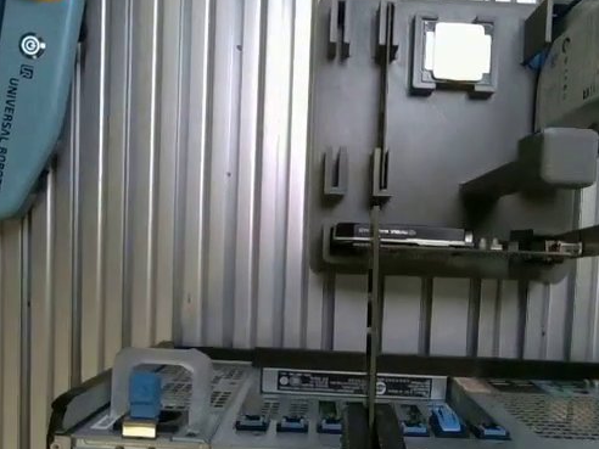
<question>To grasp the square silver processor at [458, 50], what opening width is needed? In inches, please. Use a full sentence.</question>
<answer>The real-world width of the square silver processor at [458, 50] is close to 2.0in.</answer>
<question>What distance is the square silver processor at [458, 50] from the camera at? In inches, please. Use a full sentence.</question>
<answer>From the lens, the square silver processor at [458, 50] is about 14.0in away.</answer>
